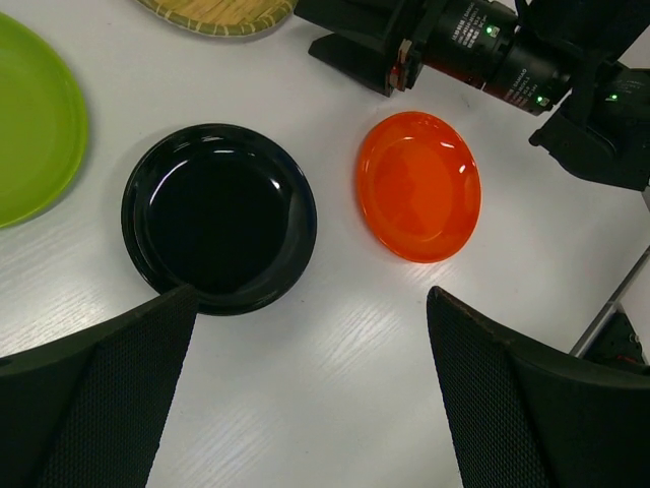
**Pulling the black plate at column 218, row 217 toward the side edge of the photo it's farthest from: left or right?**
Right.

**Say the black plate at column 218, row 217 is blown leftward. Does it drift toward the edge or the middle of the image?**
The edge.

